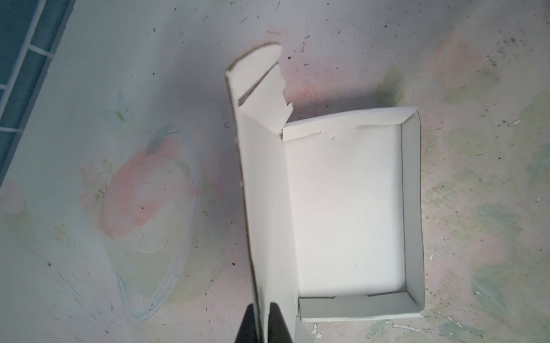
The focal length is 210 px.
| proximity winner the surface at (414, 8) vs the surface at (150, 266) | the surface at (414, 8) |
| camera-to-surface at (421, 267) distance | 23.7 cm |
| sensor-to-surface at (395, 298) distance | 24.3 cm |
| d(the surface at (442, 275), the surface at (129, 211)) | 40.8 cm |
